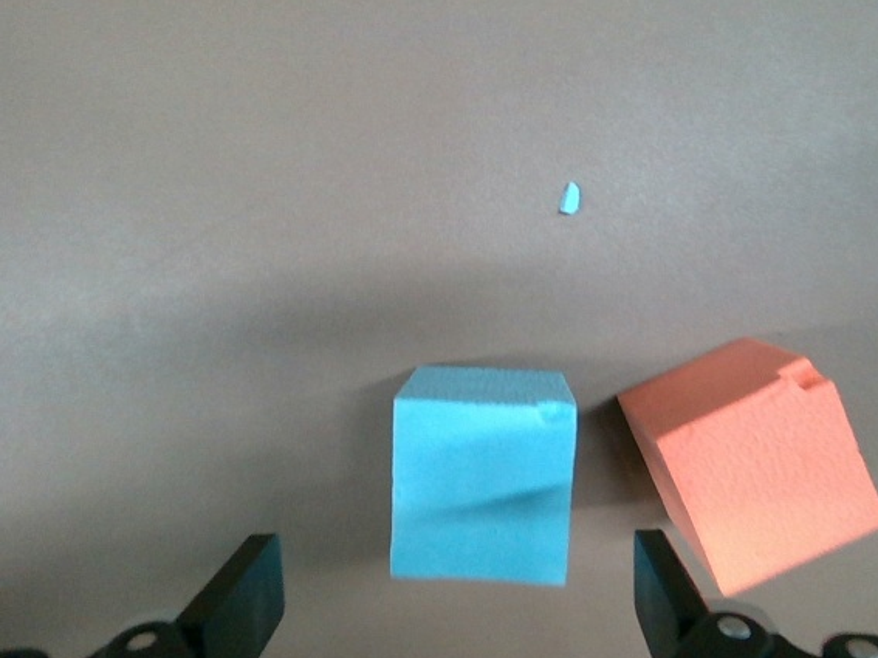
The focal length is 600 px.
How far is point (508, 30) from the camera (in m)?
0.229
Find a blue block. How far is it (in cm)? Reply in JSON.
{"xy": [482, 476], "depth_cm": 19.9}
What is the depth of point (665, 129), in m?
0.233
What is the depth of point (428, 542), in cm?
20.2
